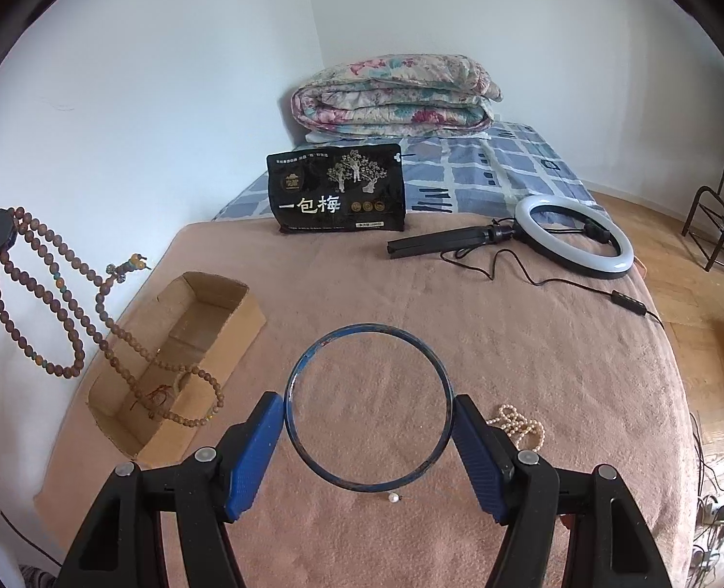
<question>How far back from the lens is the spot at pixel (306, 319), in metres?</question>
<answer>The spot at pixel (306, 319) sits about 0.387m away.</answer>
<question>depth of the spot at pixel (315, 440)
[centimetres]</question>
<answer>Roughly 26.7cm.</answer>
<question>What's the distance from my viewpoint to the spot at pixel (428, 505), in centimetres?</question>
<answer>The depth is 20.8cm.</answer>
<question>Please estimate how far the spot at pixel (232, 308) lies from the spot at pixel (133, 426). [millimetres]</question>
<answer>Around 232mm, point to point.</answer>
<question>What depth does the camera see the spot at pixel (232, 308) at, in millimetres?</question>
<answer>411mm from the camera.</answer>
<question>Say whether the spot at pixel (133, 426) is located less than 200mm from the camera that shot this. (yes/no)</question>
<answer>No.</answer>
